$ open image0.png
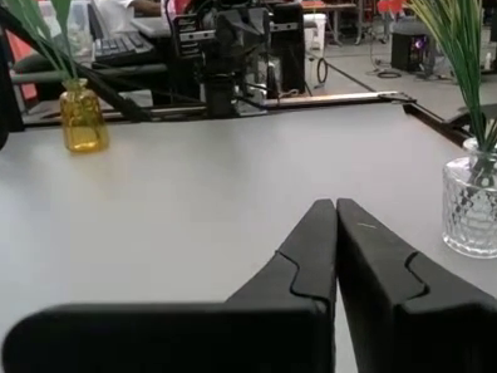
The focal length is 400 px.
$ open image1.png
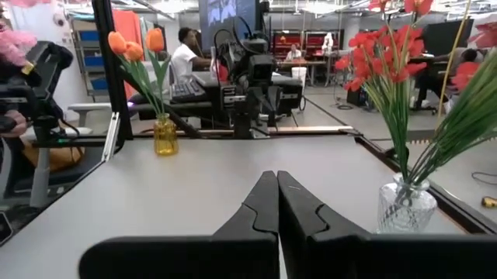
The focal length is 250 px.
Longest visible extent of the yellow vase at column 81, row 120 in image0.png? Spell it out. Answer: twelve centimetres
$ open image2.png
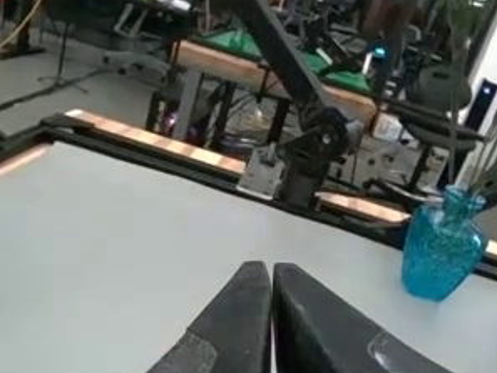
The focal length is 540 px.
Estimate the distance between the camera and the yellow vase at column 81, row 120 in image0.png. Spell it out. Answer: sixty-five centimetres
